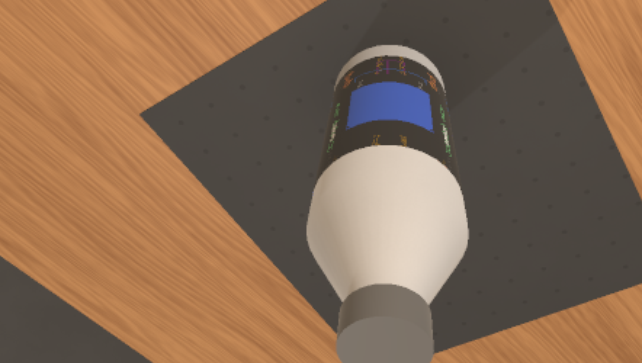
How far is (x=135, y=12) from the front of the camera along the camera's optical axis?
0.999 feet

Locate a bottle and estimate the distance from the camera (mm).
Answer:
[386,210], 195 mm

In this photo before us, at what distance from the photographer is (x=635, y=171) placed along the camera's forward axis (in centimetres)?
32.7

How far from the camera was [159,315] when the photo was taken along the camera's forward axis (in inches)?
17.62

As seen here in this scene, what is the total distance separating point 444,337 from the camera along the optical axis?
1.400ft

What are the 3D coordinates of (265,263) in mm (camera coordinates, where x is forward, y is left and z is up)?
(404, 38, -56)

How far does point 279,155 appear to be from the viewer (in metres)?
0.348

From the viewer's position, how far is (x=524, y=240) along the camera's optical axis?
36.5 cm

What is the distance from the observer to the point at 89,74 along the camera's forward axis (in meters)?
0.330

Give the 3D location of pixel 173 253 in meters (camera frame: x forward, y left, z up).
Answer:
(0.407, 0.103, -0.049)

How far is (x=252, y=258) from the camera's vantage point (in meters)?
0.402
